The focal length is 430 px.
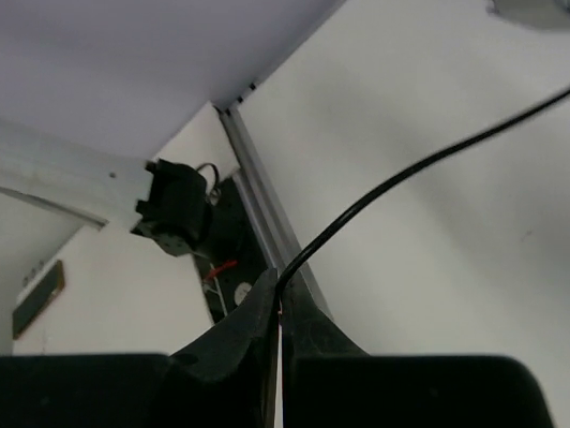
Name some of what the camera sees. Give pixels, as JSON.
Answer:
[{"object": "thin black cable", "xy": [436, 155]}]

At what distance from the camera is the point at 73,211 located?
776mm

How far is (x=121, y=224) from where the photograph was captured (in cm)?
43.4

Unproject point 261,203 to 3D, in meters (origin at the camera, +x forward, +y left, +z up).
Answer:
(0.545, 0.029, 0.014)

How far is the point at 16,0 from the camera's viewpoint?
0.542m

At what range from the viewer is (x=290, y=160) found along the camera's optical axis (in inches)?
21.48

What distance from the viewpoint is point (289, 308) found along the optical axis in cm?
10.2

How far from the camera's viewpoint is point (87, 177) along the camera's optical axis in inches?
15.75

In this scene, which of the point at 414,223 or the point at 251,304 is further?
the point at 414,223

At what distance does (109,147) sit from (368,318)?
1.788 ft

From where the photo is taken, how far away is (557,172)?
0.337m

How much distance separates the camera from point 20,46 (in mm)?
579

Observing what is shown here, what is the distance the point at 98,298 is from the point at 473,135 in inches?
24.42

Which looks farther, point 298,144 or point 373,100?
point 298,144

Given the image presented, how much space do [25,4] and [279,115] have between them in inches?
13.76

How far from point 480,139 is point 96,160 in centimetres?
35.9

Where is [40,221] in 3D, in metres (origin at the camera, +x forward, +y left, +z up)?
(0.781, 0.446, -0.014)

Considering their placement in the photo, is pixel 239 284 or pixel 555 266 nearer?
pixel 555 266
